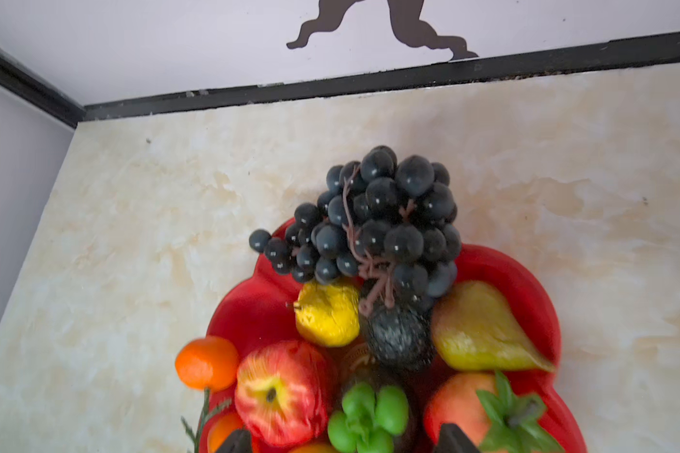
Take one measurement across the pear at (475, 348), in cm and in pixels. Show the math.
Real span: about 4.3 cm
Edge pixels: (450, 366), (516, 319)
Apparent span = sqrt((516 - 450)^2 + (366 - 319)^2) = 81 px
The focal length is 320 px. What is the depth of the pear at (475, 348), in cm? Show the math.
Distance = focal length * real span / apparent span = 320 * 4.3 / 81 = 17.0 cm
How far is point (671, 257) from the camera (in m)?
0.208
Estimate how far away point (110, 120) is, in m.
0.493
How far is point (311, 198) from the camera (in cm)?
32.2
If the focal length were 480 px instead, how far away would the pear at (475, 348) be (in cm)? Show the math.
Distance = focal length * real span / apparent span = 480 * 4.3 / 81 = 25.5 cm
